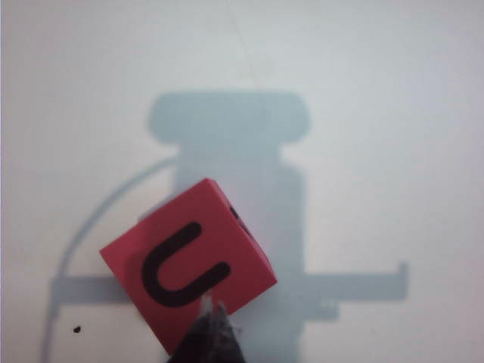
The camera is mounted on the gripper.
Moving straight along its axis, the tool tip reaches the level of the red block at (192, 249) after 1.5 inches.
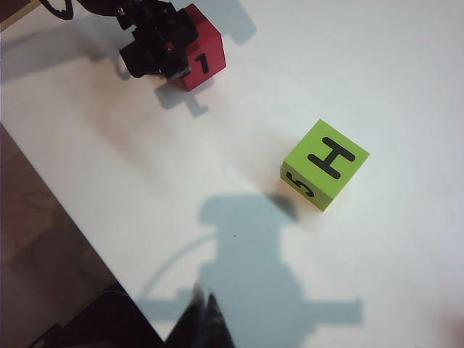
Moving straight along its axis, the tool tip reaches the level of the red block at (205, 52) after 10.8 inches.
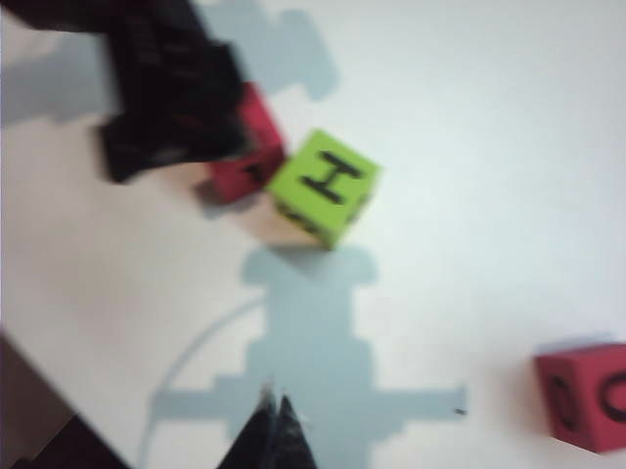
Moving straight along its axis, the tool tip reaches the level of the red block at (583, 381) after 4.0 inches.
